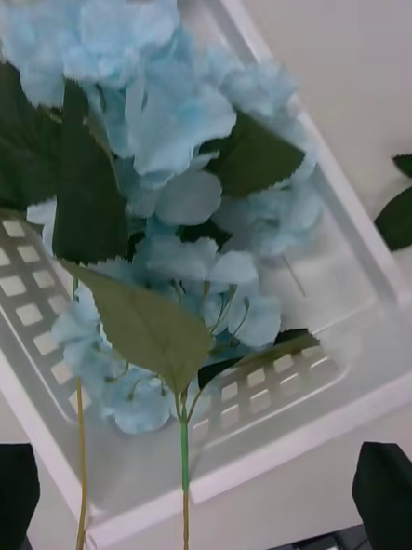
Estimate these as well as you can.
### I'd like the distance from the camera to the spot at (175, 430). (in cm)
28.4

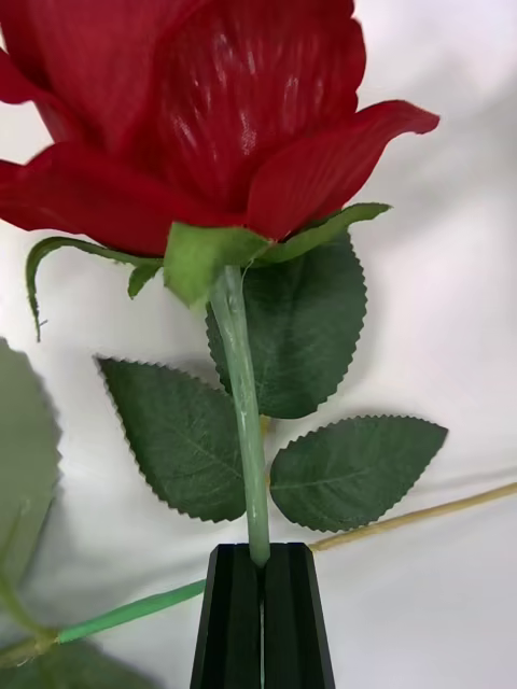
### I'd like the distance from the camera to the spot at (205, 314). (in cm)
12.7

